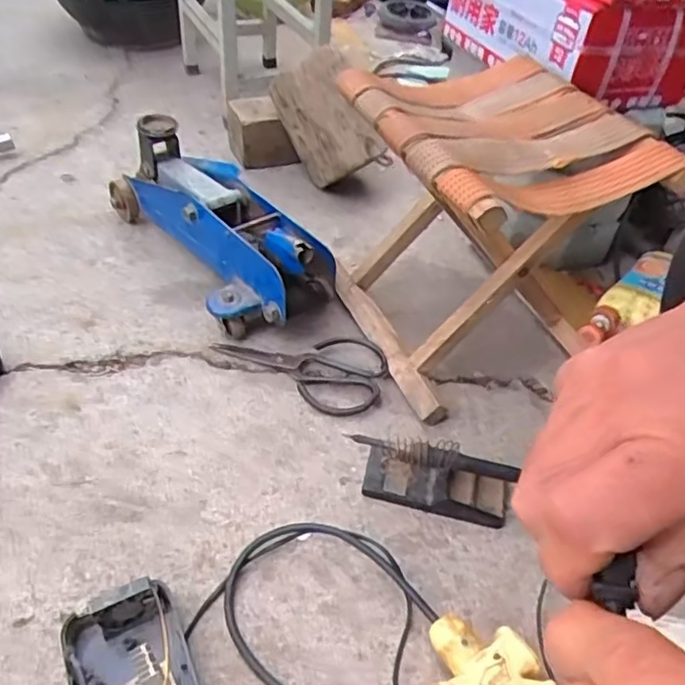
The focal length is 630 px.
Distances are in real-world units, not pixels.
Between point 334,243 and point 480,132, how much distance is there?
0.344m

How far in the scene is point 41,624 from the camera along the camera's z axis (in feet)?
1.797

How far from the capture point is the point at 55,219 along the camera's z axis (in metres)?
0.951

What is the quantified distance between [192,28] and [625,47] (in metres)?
0.898

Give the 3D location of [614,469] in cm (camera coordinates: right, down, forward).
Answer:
(7.4, 3.5, 17.2)

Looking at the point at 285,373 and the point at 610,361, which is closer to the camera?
the point at 610,361

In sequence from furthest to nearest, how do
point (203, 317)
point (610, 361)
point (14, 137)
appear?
point (14, 137) → point (203, 317) → point (610, 361)

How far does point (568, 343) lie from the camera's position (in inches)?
32.86

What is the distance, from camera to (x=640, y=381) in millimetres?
184

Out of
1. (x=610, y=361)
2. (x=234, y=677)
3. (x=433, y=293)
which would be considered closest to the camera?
(x=610, y=361)

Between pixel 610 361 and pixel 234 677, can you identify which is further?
pixel 234 677

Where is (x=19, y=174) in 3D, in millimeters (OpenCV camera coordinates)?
(-513, -266, 1001)

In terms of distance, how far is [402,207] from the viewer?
108.5 centimetres

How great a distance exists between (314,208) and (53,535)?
0.650 metres

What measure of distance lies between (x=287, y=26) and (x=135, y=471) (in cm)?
106.9

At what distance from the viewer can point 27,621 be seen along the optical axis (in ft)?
1.797

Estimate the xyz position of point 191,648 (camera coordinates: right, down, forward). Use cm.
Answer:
(-12.9, 26.1, 53.8)

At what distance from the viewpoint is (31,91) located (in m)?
1.203

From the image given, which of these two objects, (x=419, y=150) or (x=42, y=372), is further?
(x=42, y=372)

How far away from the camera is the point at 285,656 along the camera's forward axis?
0.542 meters

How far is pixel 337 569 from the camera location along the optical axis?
0.601m

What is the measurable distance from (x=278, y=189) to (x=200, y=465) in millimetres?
545

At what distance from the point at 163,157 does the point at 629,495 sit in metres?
0.862
